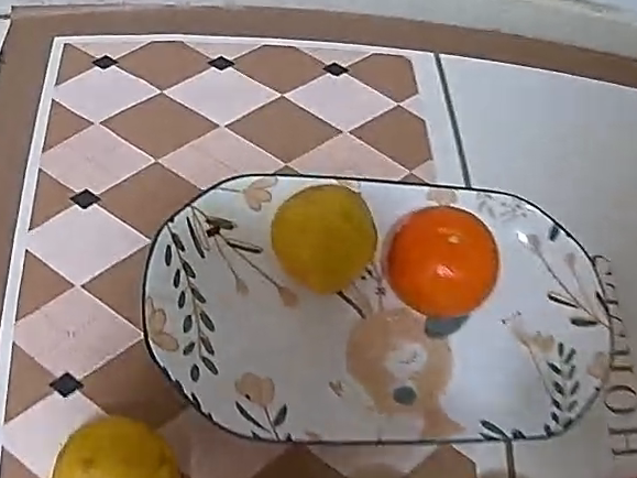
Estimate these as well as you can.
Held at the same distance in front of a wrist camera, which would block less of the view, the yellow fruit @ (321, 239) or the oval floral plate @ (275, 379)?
the yellow fruit
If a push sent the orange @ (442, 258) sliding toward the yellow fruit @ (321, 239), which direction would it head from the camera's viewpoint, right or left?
left
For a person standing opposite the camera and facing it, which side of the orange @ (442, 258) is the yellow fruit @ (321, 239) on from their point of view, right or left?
right
